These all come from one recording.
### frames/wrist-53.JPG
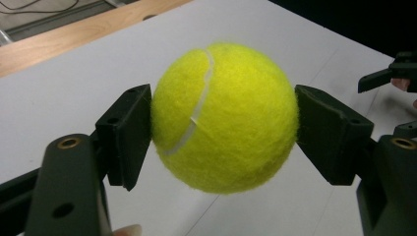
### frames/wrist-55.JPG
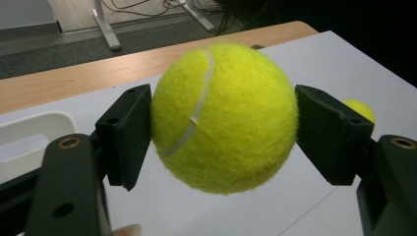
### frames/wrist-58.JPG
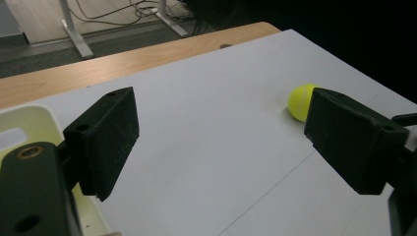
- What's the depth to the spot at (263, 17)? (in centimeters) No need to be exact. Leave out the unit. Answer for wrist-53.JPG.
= 47
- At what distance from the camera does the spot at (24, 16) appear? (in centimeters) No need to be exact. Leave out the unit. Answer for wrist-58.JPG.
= 173
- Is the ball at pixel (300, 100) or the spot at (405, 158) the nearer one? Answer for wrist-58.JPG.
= spot at (405, 158)
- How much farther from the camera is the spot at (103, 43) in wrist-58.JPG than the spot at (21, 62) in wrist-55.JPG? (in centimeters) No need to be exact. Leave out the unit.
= 37
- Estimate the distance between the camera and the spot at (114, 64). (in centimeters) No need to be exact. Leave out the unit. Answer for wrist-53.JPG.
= 32
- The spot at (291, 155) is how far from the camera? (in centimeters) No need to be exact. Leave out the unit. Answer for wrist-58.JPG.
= 33
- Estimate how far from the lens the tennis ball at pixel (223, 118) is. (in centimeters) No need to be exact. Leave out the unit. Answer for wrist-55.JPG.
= 8
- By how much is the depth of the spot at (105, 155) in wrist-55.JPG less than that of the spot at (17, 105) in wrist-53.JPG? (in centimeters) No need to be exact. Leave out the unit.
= 17
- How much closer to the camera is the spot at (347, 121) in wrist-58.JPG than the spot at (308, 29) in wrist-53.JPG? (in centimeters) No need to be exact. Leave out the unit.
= 39
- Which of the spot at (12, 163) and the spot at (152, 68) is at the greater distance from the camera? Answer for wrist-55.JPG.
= spot at (152, 68)
